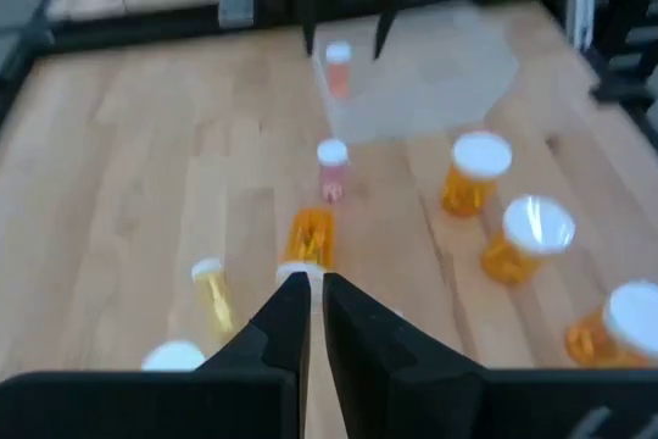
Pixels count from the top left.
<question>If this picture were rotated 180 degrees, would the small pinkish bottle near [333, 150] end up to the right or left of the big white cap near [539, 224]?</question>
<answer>Right</answer>
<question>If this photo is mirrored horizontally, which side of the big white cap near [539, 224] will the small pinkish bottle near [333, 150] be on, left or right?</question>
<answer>Right</answer>
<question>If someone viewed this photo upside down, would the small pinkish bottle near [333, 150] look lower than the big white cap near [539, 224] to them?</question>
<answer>Yes</answer>
